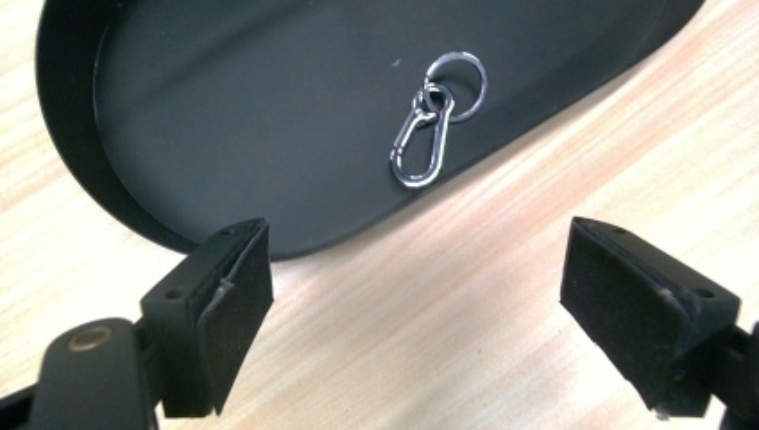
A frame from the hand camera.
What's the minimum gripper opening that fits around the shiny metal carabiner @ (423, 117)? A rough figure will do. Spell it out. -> two centimetres
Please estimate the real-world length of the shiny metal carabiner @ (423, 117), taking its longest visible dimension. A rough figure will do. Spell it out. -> five centimetres
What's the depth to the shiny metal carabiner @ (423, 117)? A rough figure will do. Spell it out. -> eighteen centimetres
